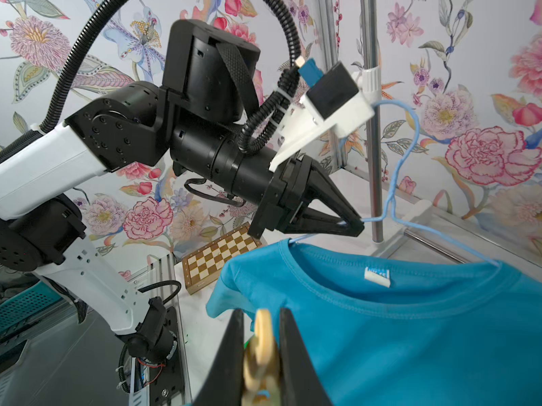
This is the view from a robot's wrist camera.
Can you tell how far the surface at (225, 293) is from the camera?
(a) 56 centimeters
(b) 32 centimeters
b
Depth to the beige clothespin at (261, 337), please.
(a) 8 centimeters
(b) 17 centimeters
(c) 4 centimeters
a
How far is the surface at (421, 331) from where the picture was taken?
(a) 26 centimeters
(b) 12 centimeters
a
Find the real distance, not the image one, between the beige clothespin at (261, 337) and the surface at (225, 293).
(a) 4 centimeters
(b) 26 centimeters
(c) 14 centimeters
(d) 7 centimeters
b
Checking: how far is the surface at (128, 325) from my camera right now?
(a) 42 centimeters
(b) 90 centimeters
a
